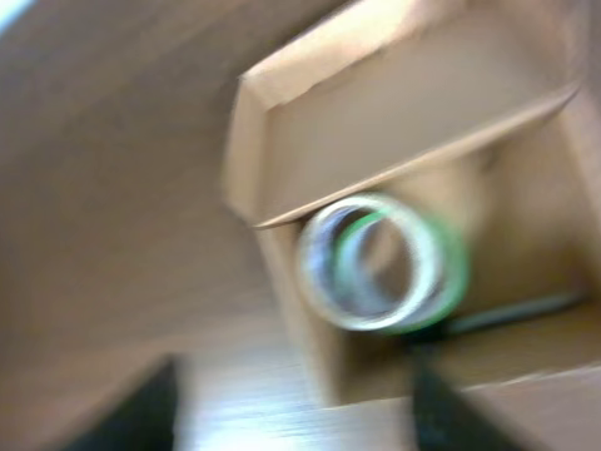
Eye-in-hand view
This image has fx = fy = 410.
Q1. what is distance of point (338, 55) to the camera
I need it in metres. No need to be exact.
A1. 0.31

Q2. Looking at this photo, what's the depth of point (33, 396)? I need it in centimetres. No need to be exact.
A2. 58

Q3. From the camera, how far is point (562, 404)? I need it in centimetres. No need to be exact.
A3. 31

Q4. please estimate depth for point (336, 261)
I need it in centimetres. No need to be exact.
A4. 31

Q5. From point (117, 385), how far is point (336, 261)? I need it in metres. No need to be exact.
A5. 0.37

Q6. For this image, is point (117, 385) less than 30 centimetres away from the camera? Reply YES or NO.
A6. NO

